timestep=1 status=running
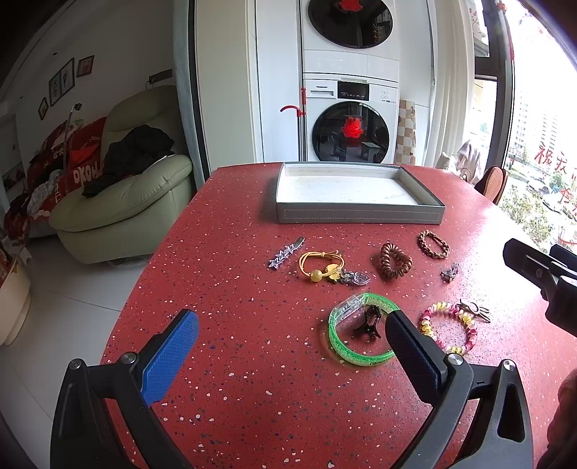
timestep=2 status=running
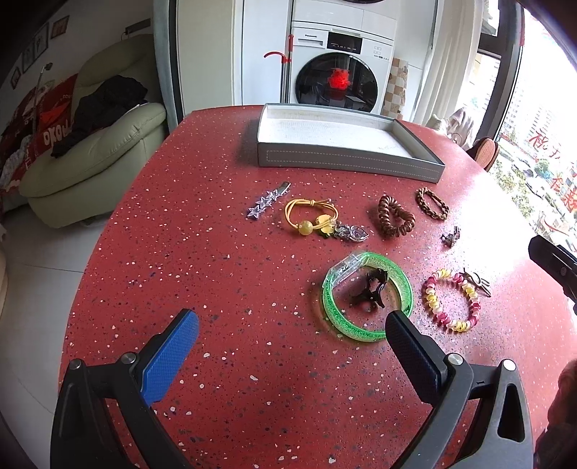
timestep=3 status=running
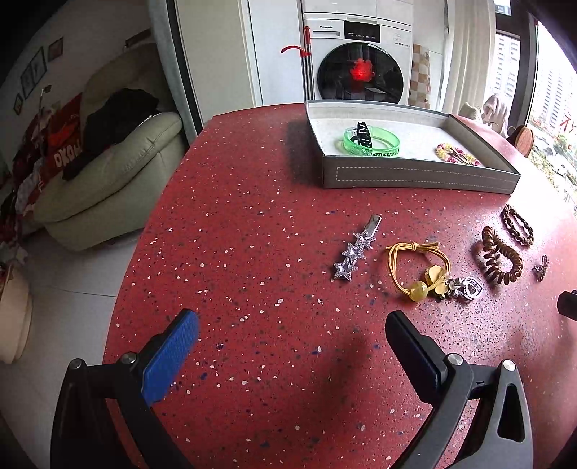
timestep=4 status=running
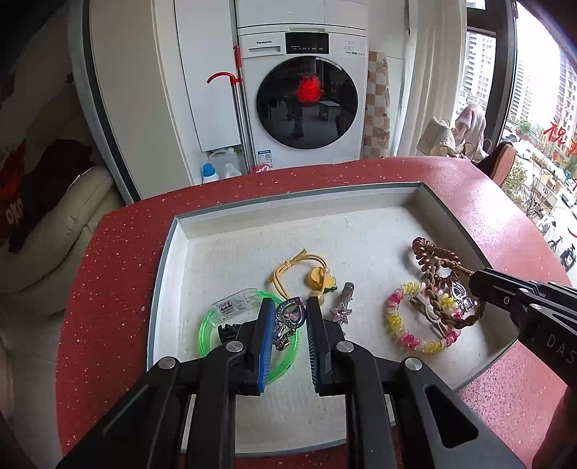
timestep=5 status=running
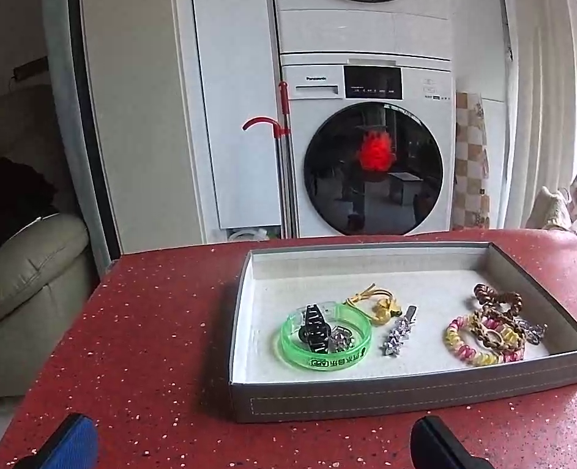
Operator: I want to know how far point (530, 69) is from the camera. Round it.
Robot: 100 cm
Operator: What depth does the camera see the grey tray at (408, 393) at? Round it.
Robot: 22 cm
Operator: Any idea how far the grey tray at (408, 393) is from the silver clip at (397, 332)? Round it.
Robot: 8 cm
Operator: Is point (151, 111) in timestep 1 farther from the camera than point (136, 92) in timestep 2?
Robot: yep
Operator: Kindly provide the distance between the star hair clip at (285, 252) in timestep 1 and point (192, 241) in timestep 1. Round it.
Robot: 16 cm
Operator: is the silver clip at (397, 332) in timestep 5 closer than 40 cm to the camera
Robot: yep
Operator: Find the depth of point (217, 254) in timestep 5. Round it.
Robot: 50 cm
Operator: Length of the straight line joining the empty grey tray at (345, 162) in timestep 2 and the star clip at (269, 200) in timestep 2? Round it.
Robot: 13 cm
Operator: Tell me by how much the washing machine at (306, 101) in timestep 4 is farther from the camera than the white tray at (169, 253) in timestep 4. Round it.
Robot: 70 cm
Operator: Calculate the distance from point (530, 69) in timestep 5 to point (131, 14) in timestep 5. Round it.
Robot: 121 cm
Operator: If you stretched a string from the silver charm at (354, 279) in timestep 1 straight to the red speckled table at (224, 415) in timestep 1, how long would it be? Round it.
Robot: 19 cm
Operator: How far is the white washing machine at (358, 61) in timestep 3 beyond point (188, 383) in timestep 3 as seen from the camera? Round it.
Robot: 72 cm
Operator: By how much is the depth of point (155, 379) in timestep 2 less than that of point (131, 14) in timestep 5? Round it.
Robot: 75 cm
